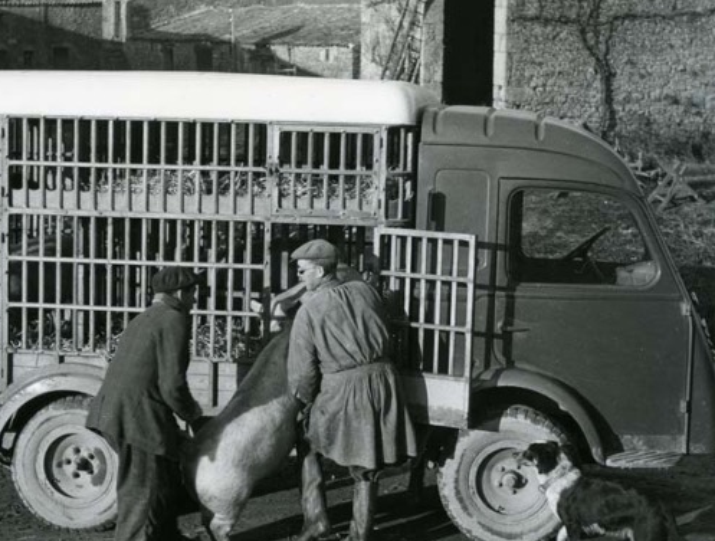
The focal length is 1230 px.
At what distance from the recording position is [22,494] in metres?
7.69

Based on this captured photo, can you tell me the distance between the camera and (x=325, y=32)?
41.7 meters

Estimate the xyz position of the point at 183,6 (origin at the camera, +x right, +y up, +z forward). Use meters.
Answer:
(-7.72, 11.70, 54.40)

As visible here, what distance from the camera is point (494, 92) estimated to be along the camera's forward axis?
25000 millimetres

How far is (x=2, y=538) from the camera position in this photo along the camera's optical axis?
7513 millimetres

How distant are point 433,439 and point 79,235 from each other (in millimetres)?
2629

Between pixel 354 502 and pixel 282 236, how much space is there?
2.10 m

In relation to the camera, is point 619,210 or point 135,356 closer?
point 135,356

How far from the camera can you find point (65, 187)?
26.7 ft

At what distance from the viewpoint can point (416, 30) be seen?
88.0 ft

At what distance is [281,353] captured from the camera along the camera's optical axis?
7387 mm

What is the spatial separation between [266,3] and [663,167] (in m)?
36.0

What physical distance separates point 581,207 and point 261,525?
9.98 meters

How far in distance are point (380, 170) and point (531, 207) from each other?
9.42 m

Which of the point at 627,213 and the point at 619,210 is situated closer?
the point at 627,213

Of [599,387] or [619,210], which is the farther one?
[619,210]

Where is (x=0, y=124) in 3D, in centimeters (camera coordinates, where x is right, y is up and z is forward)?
(-226, 93, 775)

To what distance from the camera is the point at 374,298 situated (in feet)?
23.5

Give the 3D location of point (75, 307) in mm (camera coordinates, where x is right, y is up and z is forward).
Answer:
(-1794, -233, 7785)

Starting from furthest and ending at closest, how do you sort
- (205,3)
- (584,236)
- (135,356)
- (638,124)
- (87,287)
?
1. (205,3)
2. (638,124)
3. (584,236)
4. (87,287)
5. (135,356)

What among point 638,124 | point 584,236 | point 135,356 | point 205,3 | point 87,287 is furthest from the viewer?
point 205,3

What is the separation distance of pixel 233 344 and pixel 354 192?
1.25 meters

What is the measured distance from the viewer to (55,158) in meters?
8.43
